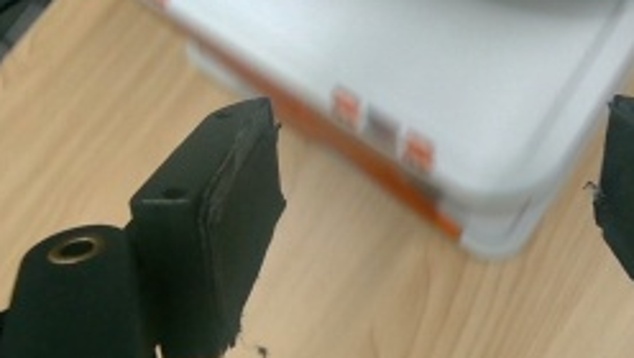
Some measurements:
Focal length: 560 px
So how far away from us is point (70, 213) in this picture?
approximately 15.7 inches
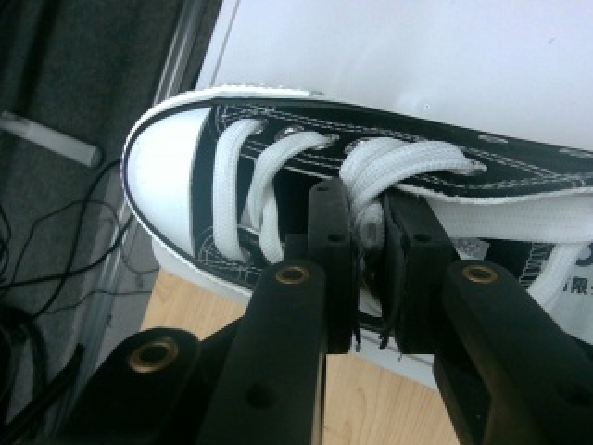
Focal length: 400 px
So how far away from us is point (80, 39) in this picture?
approximately 60.9 inches
